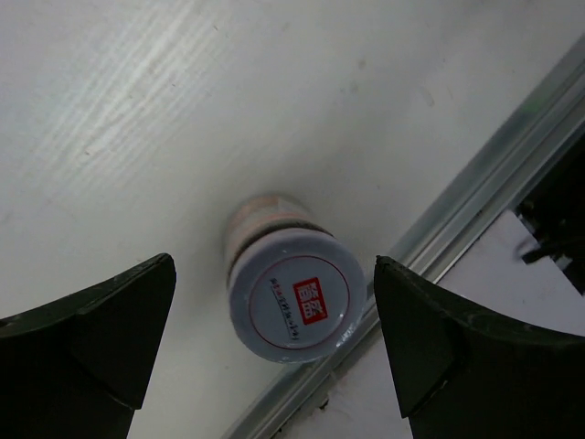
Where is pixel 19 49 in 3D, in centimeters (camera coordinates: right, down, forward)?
(-14.2, -9.2, 18.9)

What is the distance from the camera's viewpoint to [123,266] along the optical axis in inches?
8.97

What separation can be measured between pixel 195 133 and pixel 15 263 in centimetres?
13.5

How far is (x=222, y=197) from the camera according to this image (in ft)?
0.750

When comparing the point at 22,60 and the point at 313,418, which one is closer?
the point at 22,60

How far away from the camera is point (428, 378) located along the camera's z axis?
0.091m

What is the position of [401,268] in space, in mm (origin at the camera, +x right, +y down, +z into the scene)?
(40, 16, 124)

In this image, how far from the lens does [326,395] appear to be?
0.280 m

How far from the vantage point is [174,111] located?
0.211 meters

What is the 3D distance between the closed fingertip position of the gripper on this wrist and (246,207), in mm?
84

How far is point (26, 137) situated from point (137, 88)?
0.222 ft

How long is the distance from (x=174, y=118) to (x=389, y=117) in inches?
5.40

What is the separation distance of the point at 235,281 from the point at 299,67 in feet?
0.464

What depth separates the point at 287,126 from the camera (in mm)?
225

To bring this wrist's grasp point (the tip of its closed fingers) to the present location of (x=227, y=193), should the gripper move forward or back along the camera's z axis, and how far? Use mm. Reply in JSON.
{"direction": "forward", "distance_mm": 79}

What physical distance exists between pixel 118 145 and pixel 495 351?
211 millimetres

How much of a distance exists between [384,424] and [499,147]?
238 millimetres

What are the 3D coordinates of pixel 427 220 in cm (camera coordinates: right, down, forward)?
(10.3, -0.2, 26.0)

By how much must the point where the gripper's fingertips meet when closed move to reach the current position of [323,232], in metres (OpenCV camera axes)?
(0.021, -0.013, 0.004)

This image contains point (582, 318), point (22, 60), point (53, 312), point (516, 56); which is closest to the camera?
point (53, 312)

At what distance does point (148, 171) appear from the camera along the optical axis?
21.6 centimetres

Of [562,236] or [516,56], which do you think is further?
[562,236]

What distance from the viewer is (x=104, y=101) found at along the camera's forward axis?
203mm

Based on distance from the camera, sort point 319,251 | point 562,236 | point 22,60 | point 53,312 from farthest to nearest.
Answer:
point 562,236
point 22,60
point 319,251
point 53,312

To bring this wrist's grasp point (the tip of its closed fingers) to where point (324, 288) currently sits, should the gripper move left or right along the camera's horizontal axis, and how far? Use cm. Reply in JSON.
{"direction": "right", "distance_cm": 2.1}

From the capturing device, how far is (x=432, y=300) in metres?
0.094

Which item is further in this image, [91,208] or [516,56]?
[516,56]
